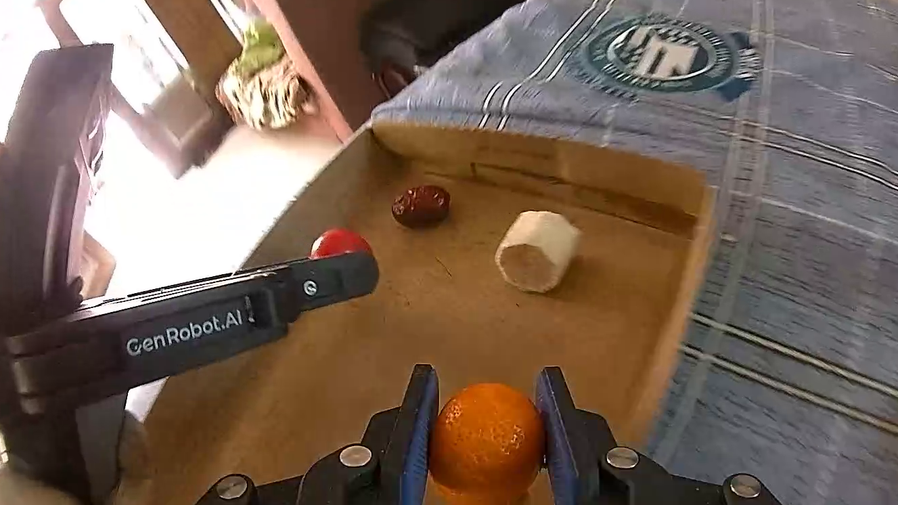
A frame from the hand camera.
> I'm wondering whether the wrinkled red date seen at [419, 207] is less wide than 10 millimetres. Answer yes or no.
No
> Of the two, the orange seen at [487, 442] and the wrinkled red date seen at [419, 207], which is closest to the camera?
orange
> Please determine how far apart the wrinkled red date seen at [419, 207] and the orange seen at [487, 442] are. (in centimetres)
15.4
